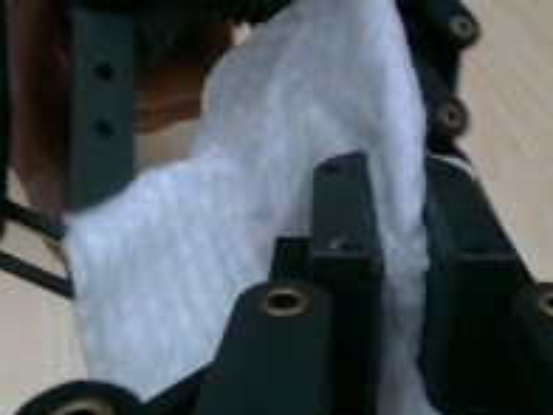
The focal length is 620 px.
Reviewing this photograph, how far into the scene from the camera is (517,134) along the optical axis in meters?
0.282

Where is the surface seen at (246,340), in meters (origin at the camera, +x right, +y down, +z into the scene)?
(-0.003, 0.013, 0.063)

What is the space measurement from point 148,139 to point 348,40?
7.10 inches

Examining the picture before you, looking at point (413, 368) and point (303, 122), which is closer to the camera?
point (413, 368)

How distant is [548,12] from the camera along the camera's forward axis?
349 millimetres

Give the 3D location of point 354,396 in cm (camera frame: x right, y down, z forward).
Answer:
(1.0, 2.3, 7.6)

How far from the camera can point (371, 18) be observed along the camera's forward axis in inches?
3.82

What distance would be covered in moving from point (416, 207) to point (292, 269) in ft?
0.065

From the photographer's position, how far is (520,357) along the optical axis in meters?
0.064

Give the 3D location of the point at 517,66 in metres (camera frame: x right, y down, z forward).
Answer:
(0.129, -0.075, 0.314)

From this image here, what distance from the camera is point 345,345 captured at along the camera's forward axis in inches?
2.93

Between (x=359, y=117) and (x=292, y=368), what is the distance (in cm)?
5.2

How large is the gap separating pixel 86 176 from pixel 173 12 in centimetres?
4.4

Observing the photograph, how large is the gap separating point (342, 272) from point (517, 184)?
0.214 meters

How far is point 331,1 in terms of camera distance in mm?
105

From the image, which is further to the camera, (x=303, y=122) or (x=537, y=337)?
(x=303, y=122)

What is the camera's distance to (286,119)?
11.1 centimetres

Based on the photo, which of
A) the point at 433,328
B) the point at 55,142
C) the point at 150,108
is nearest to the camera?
the point at 433,328

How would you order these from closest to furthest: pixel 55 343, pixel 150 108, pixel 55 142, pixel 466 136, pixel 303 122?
pixel 303 122
pixel 55 142
pixel 150 108
pixel 55 343
pixel 466 136

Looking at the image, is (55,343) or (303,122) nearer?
(303,122)

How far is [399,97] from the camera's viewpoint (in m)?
0.094

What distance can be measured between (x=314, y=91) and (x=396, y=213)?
0.032 m

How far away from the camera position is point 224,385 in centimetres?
5.8
